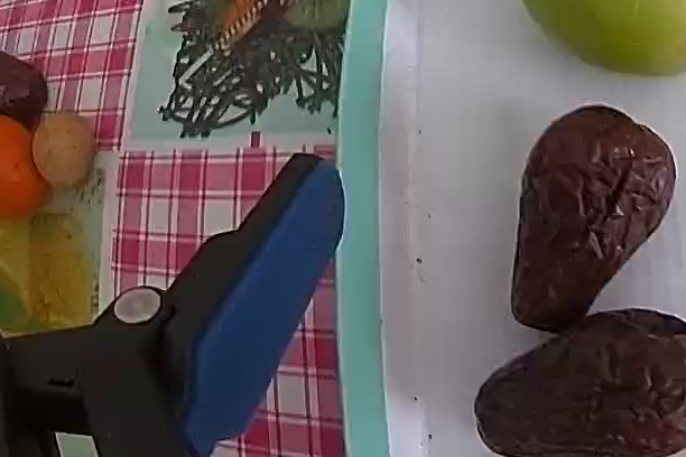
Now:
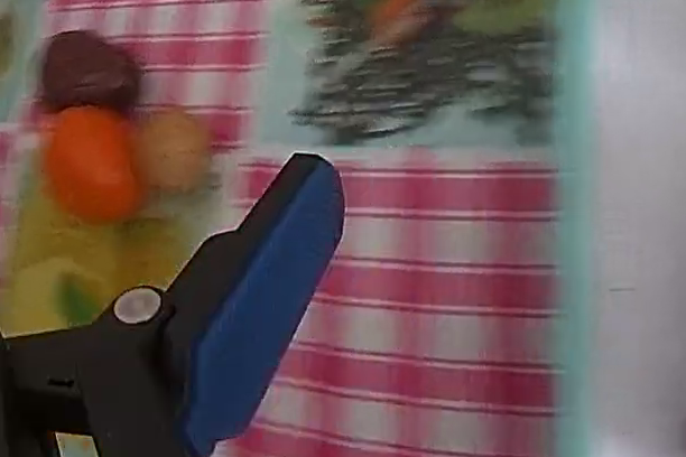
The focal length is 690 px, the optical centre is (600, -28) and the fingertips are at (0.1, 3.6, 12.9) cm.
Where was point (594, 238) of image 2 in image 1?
[373, 213]
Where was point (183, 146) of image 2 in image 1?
[66, 145]
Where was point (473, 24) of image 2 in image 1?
[302, 19]
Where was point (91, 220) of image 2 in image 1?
[6, 218]
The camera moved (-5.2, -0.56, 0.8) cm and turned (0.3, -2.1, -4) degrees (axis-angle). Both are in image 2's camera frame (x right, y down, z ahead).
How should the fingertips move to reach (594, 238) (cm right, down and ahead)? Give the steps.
Same point in image 1: (373, 213)
Lens distortion: too large to triangulate
Estimated depth ≈ 16.0 cm
Right of the camera ≈ -0.1 cm
Down from the camera ≈ 6.5 cm
From the fingertips = (right, down, depth) - fingertips = (-0.1, 6.5, 16.0) - (0.1, 3.6, 12.9) = (-0.2, 2.9, 3.1) cm
Between the fingers? no
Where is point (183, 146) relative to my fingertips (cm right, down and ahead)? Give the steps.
Same point in image 1: (66, 145)
Lens distortion: too large to triangulate
Estimated depth ≈ 17.4 cm
Right of the camera ≈ -12.5 cm
Down from the camera ≈ 5.2 cm
From the fingertips = (right, down, depth) - fingertips = (-12.5, 5.2, 17.4) - (0.1, 3.6, 12.9) = (-12.6, 1.6, 4.5) cm
Between the fingers? no
